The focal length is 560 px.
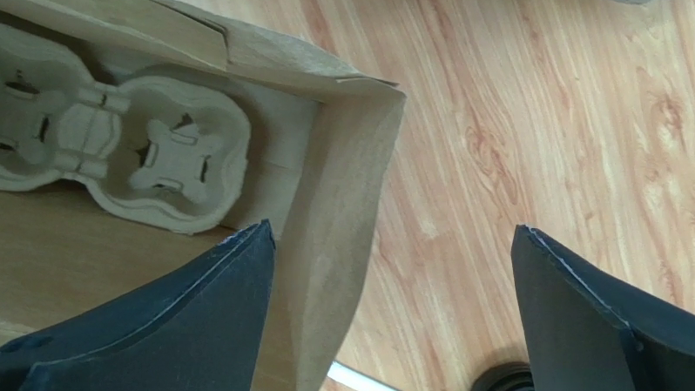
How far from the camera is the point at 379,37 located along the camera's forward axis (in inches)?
18.15

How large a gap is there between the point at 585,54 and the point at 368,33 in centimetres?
20.0

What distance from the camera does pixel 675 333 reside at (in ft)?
0.24

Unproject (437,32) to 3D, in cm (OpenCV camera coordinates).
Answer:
(7.7, -13.8, 46.6)

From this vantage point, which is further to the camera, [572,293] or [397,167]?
[397,167]

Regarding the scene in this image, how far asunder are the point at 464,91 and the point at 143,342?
0.43 m

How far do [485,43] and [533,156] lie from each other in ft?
0.36

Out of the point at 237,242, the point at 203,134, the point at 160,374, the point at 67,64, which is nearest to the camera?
the point at 160,374

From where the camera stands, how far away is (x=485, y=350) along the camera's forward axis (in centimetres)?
52.1

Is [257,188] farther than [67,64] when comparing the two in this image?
Yes

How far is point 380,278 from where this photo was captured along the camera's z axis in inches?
19.52

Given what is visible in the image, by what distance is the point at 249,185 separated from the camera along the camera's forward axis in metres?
0.47

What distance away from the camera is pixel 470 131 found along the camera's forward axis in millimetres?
485

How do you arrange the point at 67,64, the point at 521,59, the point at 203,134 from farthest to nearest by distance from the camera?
the point at 521,59 > the point at 203,134 > the point at 67,64

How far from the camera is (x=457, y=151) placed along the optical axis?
1.594 ft

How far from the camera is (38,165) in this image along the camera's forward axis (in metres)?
0.41

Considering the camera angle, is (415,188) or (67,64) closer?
(67,64)

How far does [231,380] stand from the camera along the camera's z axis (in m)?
0.12

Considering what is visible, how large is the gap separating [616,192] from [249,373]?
0.47 metres

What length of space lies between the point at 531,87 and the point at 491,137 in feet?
0.19

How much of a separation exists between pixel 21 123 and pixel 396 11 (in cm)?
29.4

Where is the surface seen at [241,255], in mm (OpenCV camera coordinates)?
(-22, 13, 122)

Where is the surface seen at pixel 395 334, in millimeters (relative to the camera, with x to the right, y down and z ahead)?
(45, 124, 506)
